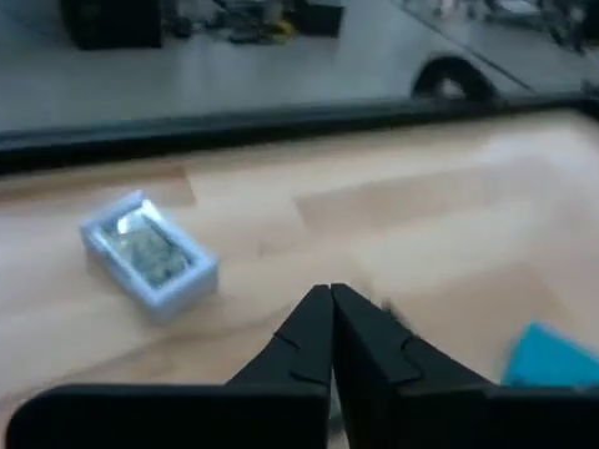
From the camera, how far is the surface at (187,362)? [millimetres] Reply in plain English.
From the viewpoint of this photo, the surface at (187,362) is 161 millimetres away.
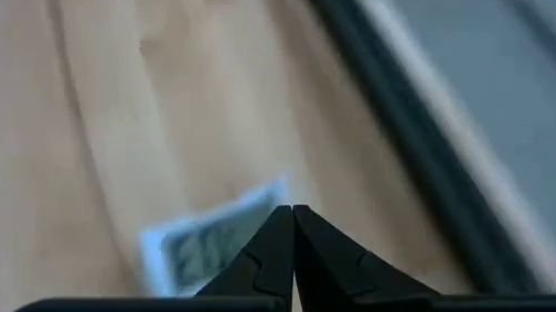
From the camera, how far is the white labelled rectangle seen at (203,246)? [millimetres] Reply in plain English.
From the viewpoint of this photo, the white labelled rectangle seen at (203,246) is 139 millimetres away.
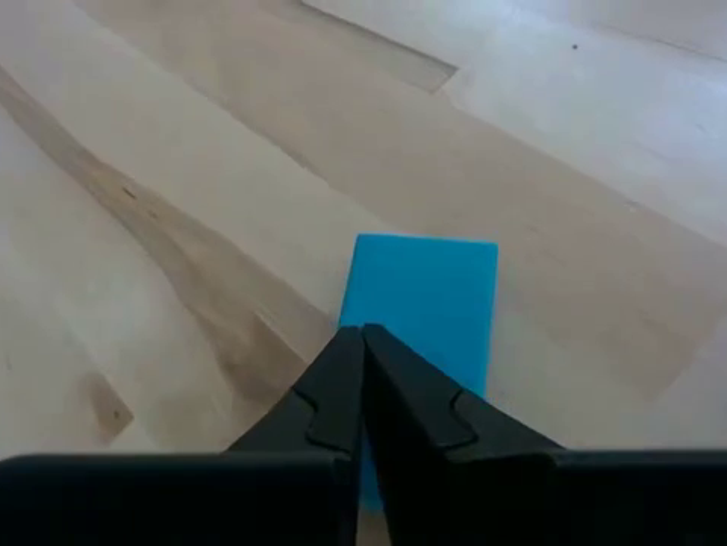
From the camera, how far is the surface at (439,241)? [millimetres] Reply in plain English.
From the viewpoint of this photo, the surface at (439,241) is 121 millimetres away.
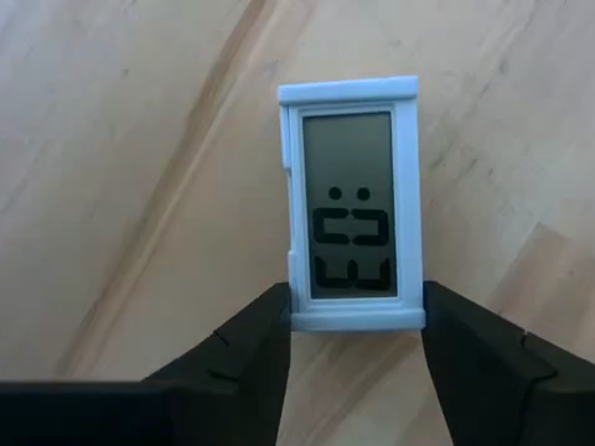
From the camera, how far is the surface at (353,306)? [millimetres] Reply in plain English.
From the viewpoint of this photo, the surface at (353,306) is 98 millimetres away.
